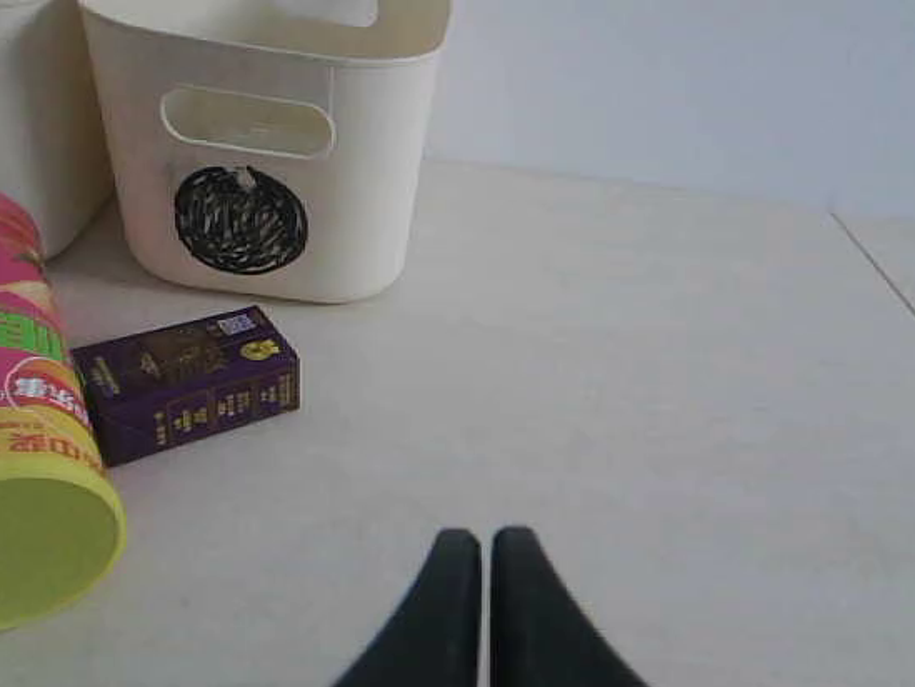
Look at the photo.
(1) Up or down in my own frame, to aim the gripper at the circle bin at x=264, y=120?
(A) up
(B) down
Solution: (A) up
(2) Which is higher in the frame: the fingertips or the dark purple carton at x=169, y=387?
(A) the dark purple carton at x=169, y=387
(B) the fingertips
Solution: (A) the dark purple carton at x=169, y=387
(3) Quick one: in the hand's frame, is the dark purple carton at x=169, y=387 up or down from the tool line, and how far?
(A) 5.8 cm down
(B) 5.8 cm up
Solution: (A) 5.8 cm down
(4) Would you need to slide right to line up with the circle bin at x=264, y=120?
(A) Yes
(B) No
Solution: (B) No
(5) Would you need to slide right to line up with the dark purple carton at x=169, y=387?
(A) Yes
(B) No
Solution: (B) No
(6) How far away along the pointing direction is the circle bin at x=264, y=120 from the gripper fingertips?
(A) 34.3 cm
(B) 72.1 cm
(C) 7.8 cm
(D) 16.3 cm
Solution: (A) 34.3 cm
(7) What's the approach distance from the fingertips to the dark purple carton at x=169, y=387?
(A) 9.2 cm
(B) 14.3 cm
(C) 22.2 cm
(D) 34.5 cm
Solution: (C) 22.2 cm
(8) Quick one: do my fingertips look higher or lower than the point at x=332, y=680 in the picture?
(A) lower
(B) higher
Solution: (B) higher
